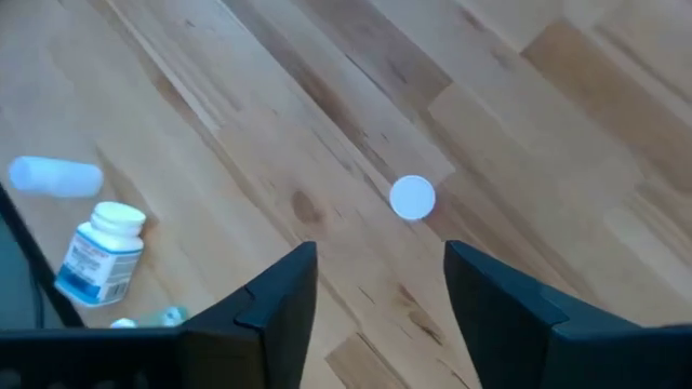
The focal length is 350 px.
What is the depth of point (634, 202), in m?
0.23
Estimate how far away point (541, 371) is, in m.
0.06
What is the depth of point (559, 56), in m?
0.24
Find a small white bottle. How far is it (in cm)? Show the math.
Pixel: (412, 199)
Edges: (396, 180), (429, 213)
Apparent size = √((429 - 396)² + (213 - 180)²) = 47 px
Actual size ≈ 2.7 cm
Distance from the camera = focal length × actual size / apparent size = 350 × 2.7 / 47 = 20.1 cm
